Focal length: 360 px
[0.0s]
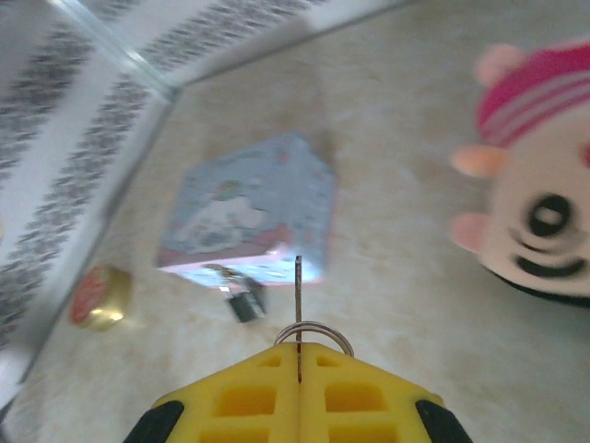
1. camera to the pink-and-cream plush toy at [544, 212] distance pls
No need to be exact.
7 inches
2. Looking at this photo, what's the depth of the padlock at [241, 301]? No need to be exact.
14 inches
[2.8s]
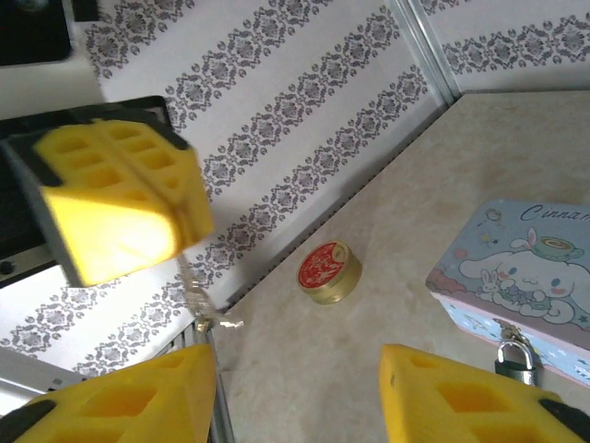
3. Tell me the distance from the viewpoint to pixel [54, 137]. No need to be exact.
5 inches
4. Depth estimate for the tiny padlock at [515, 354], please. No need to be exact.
12 inches
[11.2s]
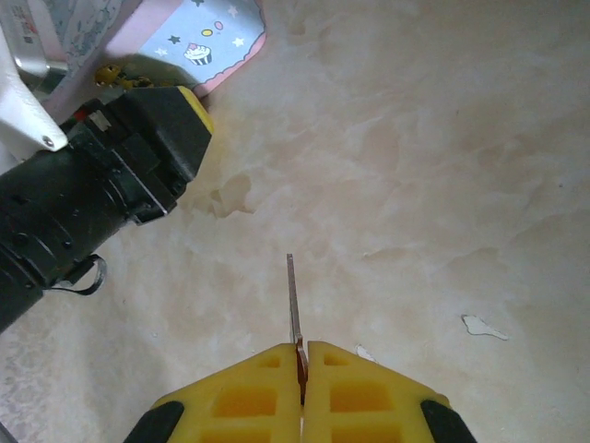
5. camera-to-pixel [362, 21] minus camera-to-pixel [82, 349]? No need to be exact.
-7 inches
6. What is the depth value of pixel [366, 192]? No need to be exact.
7 inches
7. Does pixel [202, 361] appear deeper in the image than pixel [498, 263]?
yes
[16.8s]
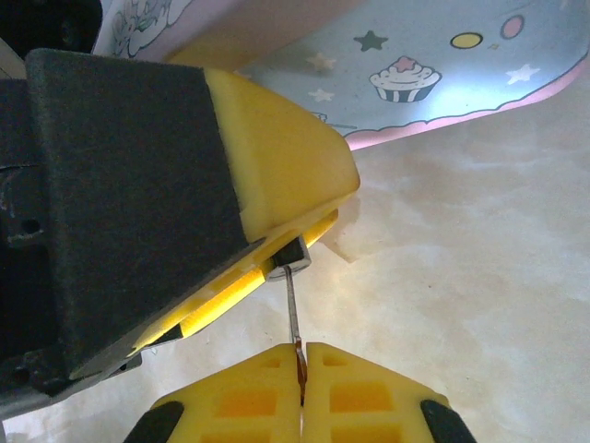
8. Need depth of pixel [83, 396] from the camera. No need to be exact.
10 inches
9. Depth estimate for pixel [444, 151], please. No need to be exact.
5 inches
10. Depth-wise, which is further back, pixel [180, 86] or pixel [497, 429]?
pixel [497, 429]
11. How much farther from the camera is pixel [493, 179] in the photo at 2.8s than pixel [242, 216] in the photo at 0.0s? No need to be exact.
8 inches
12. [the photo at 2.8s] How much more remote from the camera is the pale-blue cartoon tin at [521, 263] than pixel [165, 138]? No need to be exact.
7 inches
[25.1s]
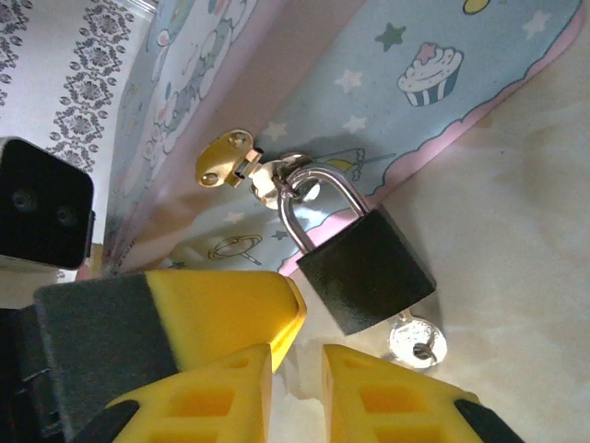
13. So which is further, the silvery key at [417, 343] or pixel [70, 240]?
pixel [70, 240]
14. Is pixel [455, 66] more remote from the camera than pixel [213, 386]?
yes
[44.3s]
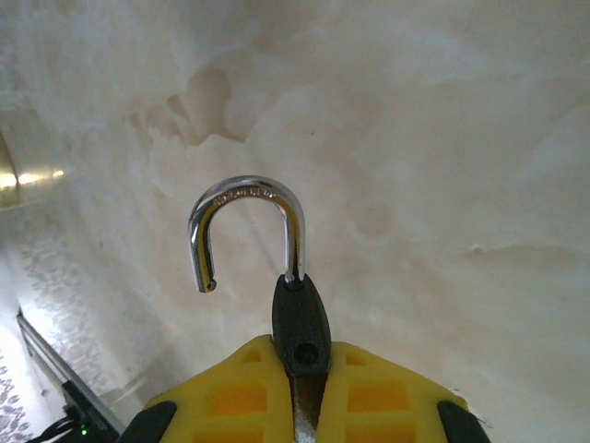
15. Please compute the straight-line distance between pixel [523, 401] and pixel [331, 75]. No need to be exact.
4 inches
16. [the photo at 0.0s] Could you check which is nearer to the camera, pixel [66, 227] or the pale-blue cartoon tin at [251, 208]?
the pale-blue cartoon tin at [251, 208]
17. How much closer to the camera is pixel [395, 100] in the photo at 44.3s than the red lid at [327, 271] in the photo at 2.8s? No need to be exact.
18 inches
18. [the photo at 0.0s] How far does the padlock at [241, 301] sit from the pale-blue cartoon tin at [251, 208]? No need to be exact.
4 inches
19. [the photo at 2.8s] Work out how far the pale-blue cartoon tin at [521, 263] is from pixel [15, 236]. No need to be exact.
14 inches
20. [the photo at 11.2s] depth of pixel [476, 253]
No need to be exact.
6 inches
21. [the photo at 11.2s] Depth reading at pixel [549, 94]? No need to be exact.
5 inches
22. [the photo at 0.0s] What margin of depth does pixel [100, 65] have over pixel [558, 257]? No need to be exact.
22 inches
